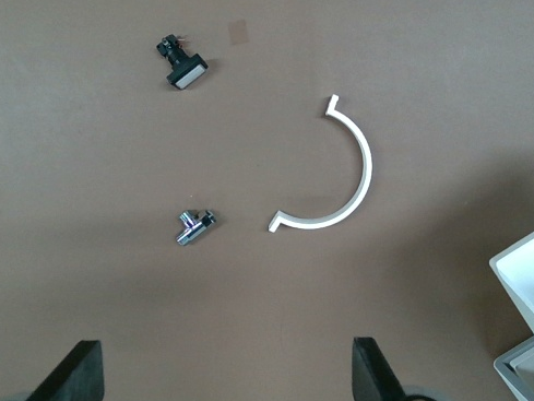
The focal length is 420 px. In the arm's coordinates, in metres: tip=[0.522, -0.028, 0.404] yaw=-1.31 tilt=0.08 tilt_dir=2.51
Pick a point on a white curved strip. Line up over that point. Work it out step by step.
White curved strip: pixel (281, 216)
Where the gripper would land: (269, 191)
Error right in the image ≈ 0.015 m
Error up in the image ≈ -0.032 m
Image right, in the arm's axes = (cos(yaw), sin(yaw)) = (cos(-1.31), sin(-1.31)) = (0.258, -0.966)
Image up, in the arm's axes = (-sin(yaw), cos(yaw)) = (0.966, 0.258)
Move = error right · image right + error up · image up = 0.015 · (0.258, -0.966) + (-0.032) · (0.966, 0.258) = (-0.027, -0.023) m
Target = tip + move = (0.522, -0.028) + (-0.027, -0.023) = (0.495, -0.051) m
Distance to move = √((-0.027)² + (-0.023)²) = 0.035 m
Lined up to begin with (within 0.02 m)? 0.035 ≥ 0.02, so no
